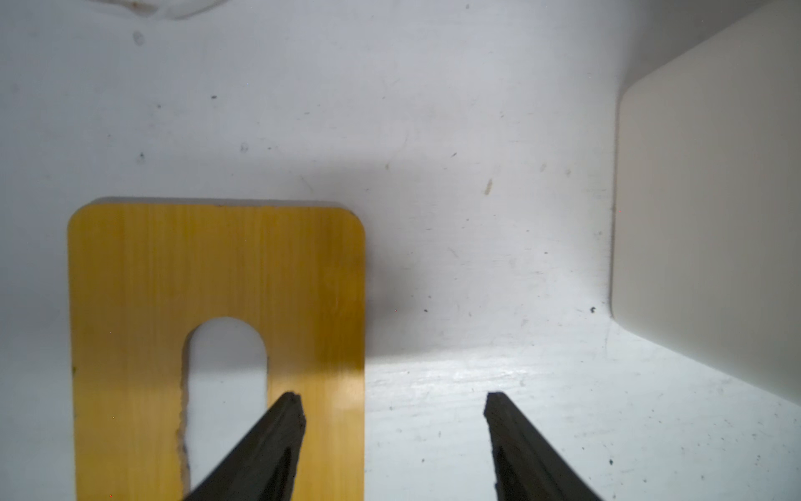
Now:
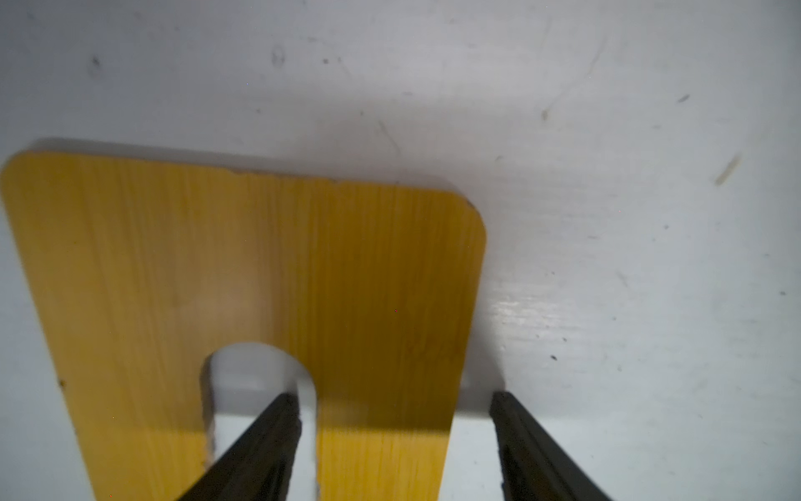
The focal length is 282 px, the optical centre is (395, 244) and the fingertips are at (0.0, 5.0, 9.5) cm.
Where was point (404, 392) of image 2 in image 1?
[328, 344]
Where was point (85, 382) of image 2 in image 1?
[92, 365]
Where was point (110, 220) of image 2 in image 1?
[136, 241]
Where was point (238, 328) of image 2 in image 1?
[213, 308]
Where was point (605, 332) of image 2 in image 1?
[453, 288]
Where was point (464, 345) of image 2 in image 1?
[362, 303]
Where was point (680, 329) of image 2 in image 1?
[497, 282]
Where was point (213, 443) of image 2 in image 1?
[187, 395]
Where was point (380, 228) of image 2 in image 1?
[303, 231]
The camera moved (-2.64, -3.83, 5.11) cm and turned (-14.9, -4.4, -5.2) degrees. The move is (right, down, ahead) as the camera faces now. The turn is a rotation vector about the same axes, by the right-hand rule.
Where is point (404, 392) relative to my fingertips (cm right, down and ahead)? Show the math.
In image 1: (328, 344)
Lens distortion: small
Without the rotation = (328, 344) rotated by (14.9, 4.4, 5.2) degrees = (348, 261)
Disparity in y = 261 − 392 = -131 px
Pixels from centre = 261 − 244 = 17 px
Depth = (focal length × move down − pixels from centre × move ahead) / disparity = (282 × (-3.83) − 17 × 5.11) / (-131) = (-1080.06 − 86.87) / (-131) = -1166.93 / (-131) = 8.9 cm
Right of the camera ≈ 0.3 cm
Down from the camera ≈ 4.4 cm
From the fingertips = (right, down, depth) − fingertips = (0.3, 4.4, 8.9) − (0.0, 5.0, 9.5) = (0.3, -0.6, -0.6) cm
Between the fingers? yes
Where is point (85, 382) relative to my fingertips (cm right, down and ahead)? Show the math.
In image 1: (92, 365)
Lens distortion: small
Without the rotation = (92, 365) rotated by (14.9, 4.4, 5.2) degrees = (145, 257)
Disparity in y = 257 − 382 = -125 px
Pixels from centre = 257 − 244 = 13 px
Depth = (focal length × move down − pixels from centre × move ahead) / disparity = (282 × (-3.83) − 13 × 5.11) / (-125) = (-1080.06 − 66.43) / (-125) = -1146.49 / (-125) = 9.2 cm
Right of the camera ≈ -10.2 cm
Down from the camera ≈ 4.2 cm
From the fingertips = (right, down, depth) − fingertips = (-10.2, 4.2, 9.2) − (0.0, 5.0, 9.5) = (-10.2, -0.8, -0.3) cm
Between the fingers? no
